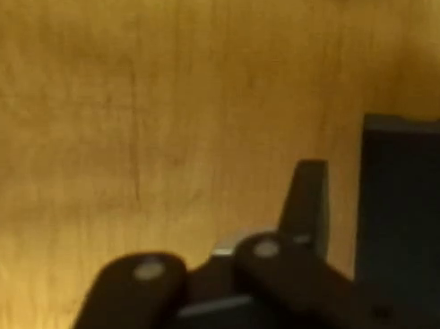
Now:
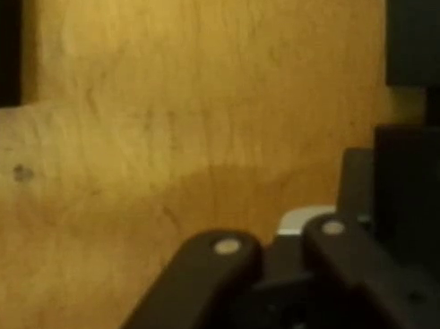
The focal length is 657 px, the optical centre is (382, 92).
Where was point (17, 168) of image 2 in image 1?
out of view
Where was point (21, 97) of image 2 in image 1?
out of view
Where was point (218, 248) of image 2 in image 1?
on the gripper
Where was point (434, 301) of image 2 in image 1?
on the gripper
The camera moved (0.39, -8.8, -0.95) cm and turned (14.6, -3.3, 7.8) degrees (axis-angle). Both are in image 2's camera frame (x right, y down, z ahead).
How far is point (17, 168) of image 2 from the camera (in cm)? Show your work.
In image 1: out of view, so can't triangulate
Depth by eye ≈ 17.7 cm
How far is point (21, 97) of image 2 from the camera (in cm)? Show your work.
In image 1: out of view, so can't triangulate
Depth by eye ≈ 17.6 cm
